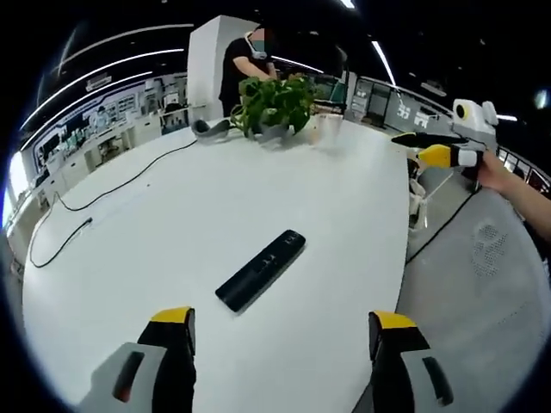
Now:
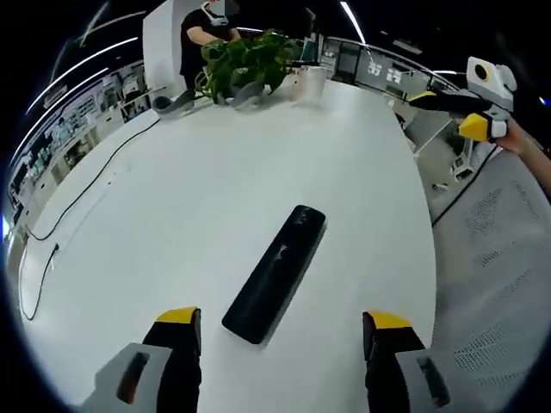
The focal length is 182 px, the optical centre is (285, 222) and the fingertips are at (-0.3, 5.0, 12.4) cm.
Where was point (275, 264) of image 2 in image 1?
[261, 265]
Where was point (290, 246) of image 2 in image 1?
[276, 256]
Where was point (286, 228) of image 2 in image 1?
[275, 243]
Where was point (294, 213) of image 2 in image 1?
[284, 235]
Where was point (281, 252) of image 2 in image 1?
[269, 259]
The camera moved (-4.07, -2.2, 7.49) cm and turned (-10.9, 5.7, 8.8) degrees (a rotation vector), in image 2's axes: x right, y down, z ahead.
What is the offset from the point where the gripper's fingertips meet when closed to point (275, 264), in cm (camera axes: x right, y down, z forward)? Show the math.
Same point in image 1: (261, 265)
Lens distortion: small
With the camera's turn undone = (261, 265) rotated by (10.9, -5.7, -8.8) degrees = (247, 235)
Disparity in y = 235 - 264 = -29 px
Pixels from centre = 235 - 222 = 13 px
Depth = (focal length * move down - pixels from centre * move ahead) / disparity = (182 * (-2.2) - 13 * 7.49) / (-29) = (-400.4 - 97.37) / (-29) = -497.77 / (-29) = 17.2 cm
Right of the camera ~ -1.0 cm
Down from the camera ~ 4.1 cm
Offset = (right, down, depth) - fingertips = (-1.0, 4.1, 17.2) - (-0.3, 5.0, 12.4) = (-0.7, -0.9, 4.8) cm
Between the fingers? no
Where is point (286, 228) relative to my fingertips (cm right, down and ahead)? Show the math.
Same point in image 1: (275, 243)
Lens distortion: small
With the camera's turn undone = (275, 243) rotated by (10.9, -5.7, -8.8) degrees = (257, 211)
Disparity in x = 257 - 286 = -29 px
Pixels from centre = 257 - 285 = -28 px
Depth = (focal length * move right - pixels from centre * move ahead) / disparity = (182 * (-4.07) - (-28) * 7.49) / (-29) = (-740.74 - (-209.72)) / (-29) = -531.02 / (-29) = 18.3 cm
Right of the camera = (x - centre x) * depth / focal length = (286 - 285) * 18.3 / 182 = 0.1 cm
Down from the camera = (y - centre y) * depth / focal length = (228 - 222) * 18.3 / 182 = 0.6 cm
Offset = (right, down, depth) - fingertips = (0.1, 0.6, 18.3) - (-0.3, 5.0, 12.4) = (0.4, -4.4, 5.9) cm
Between the fingers? no
